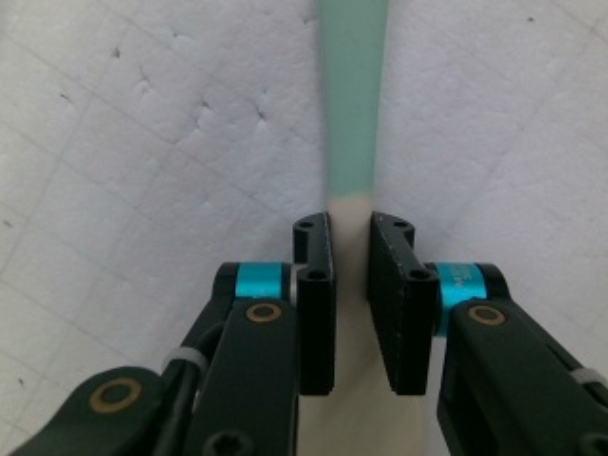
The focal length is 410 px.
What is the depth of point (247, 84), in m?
0.10
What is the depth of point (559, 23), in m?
0.10
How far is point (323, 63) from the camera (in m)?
0.10
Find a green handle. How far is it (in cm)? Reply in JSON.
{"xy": [354, 94], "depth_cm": 10.1}
